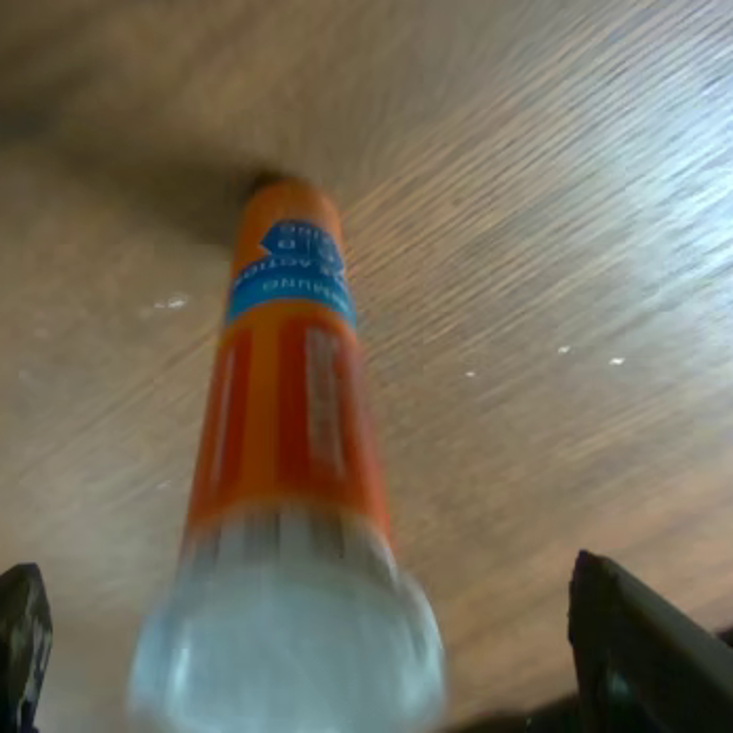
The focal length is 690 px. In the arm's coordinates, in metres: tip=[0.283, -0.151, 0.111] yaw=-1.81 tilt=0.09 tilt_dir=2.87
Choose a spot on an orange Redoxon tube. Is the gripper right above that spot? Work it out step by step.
Orange Redoxon tube: pixel (285, 447)
Going straight down, the gripper lands at: (286, 270)
Error right in the image ≈ 0.000 m
Error up in the image ≈ 0.020 m (as if seen from straight overhead; perspective puts the point's pixel below the landing spot)
Image right, in the arm's axes = (cos(yaw), sin(yaw)) = (cos(-1.81), sin(-1.81)) = (-0.237, -0.972)
Image up, in the arm's axes = (-sin(yaw), cos(yaw)) = (0.972, -0.237)
Move = error right * image right + error up * image up = 0.000 * (-0.237, -0.972) + 0.020 * (0.972, -0.237) = (0.019, -0.005) m
Goal = tip + move = (0.283, -0.151) + (0.019, -0.005) = (0.302, -0.156) m
Distance to move = sqrt(0.019^2 + (-0.005)^2) = 0.01965 m
Lined up (within 0.02 m)? 0.01965 < 0.02, so yes
